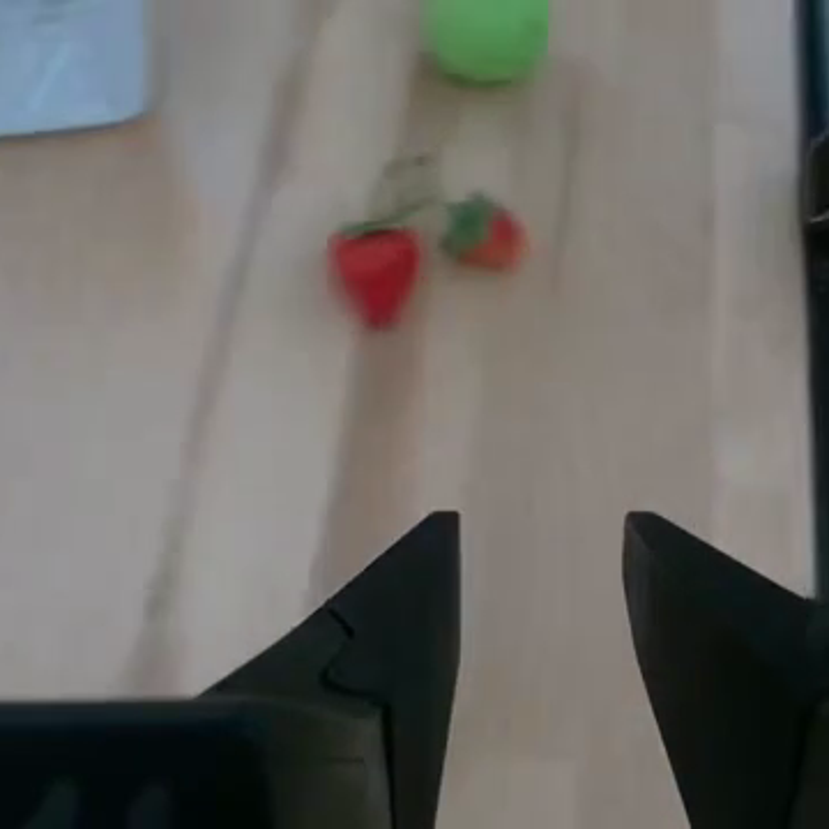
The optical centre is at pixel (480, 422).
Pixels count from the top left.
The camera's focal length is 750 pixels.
Where is the green ball located with respect to the camera? Answer as x, y, z in centimetres, with axes x right, y down, z forward.
0.9, -14.4, 28.5

